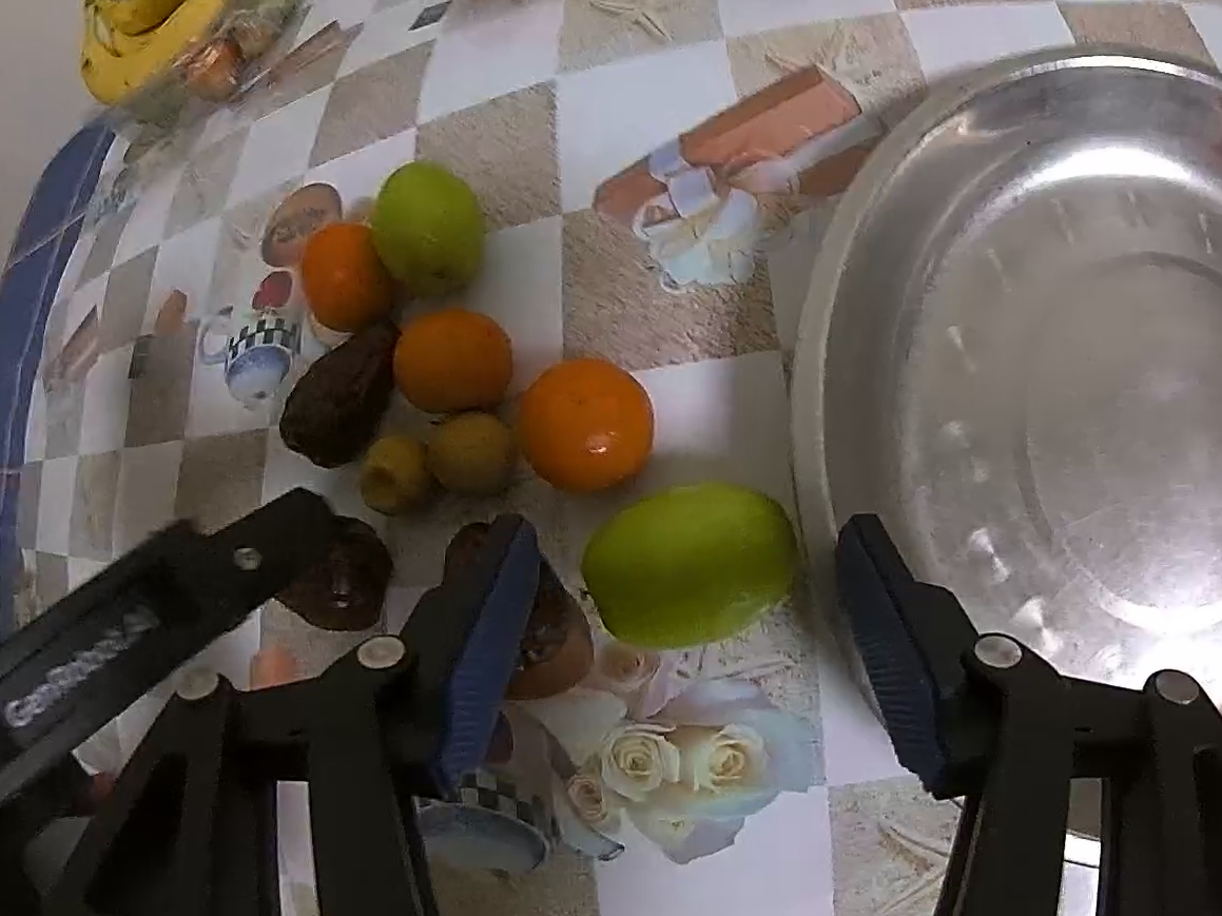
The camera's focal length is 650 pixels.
In the robot's view, is the green fruit at pixel (693, 562) wider than 2.6 centimeters?
yes
which way does the steel bowl at pixel (1120, 357) need to move to get to the green fruit at pixel (693, 562)? left or right?
left
In the picture, does the path from the green fruit at pixel (693, 562) to the steel bowl at pixel (1120, 357) go down or up?
up
